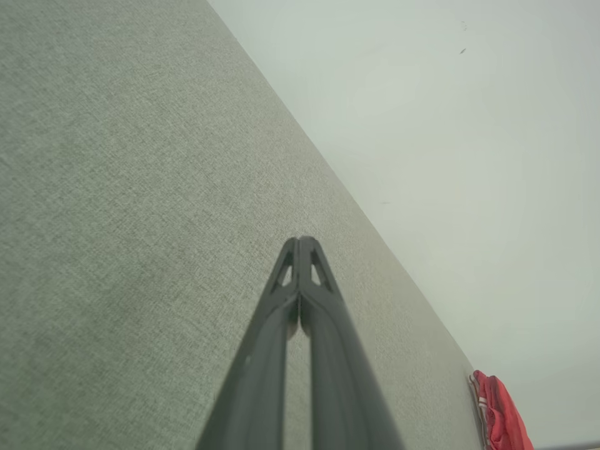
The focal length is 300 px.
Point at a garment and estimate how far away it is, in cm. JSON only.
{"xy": [498, 410], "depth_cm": 52.0}
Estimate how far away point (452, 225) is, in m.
0.654
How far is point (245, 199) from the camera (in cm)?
28.2
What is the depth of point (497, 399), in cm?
53.2
